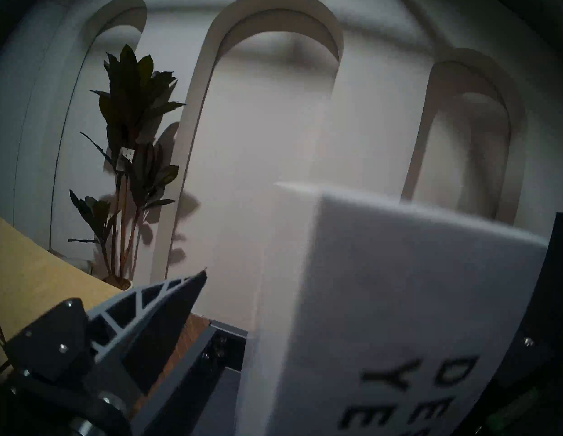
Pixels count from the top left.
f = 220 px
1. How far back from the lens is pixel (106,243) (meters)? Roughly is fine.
1.24m.
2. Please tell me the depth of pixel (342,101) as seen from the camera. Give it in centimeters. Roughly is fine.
111cm.
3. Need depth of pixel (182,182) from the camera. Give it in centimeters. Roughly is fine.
143cm.
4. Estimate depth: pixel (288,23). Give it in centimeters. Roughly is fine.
126cm.
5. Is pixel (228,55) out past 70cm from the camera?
Yes.
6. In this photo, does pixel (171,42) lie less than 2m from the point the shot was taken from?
Yes.
